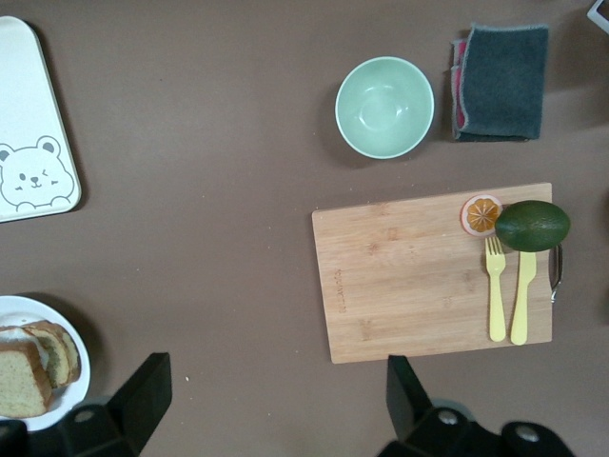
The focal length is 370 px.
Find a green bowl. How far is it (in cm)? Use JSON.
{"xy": [385, 97], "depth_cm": 48.1}
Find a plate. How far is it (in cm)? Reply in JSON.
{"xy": [17, 309], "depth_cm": 56.1}
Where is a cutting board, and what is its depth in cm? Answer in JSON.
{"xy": [404, 278], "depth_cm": 53.0}
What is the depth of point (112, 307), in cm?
58.4
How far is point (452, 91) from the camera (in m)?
0.47
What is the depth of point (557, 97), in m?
0.48
